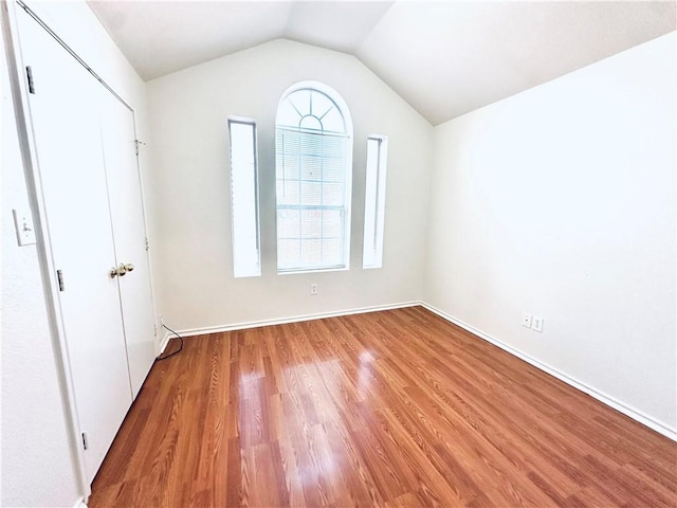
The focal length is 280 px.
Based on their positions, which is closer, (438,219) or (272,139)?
(272,139)

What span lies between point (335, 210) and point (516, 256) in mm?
1865

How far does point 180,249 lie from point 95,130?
1.33 m

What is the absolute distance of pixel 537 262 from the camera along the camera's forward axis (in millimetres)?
2271

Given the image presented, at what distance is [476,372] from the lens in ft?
7.20

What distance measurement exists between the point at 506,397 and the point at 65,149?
9.17ft

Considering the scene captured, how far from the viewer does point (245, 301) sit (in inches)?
113

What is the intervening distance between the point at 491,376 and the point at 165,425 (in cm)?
226

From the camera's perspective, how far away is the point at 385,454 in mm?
1435

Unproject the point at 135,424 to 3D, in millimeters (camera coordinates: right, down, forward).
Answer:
(-1183, 997, 1610)

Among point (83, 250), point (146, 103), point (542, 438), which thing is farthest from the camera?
point (146, 103)

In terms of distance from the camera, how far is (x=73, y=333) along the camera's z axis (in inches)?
45.0

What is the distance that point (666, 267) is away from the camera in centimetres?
159

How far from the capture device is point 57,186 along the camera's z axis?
1.08 meters

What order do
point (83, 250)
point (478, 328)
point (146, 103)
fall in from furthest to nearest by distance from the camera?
point (478, 328) > point (146, 103) > point (83, 250)

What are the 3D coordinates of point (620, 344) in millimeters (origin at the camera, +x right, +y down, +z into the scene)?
(1833, 588, 1794)

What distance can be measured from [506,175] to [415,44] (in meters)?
1.41

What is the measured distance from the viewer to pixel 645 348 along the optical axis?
1.68m

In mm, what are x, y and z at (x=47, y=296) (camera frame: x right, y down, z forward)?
(-1059, 156, 1002)

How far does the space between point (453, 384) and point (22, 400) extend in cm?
223

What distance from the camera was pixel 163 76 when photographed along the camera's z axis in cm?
235

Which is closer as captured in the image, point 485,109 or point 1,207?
point 1,207

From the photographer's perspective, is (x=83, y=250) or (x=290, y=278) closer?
(x=83, y=250)
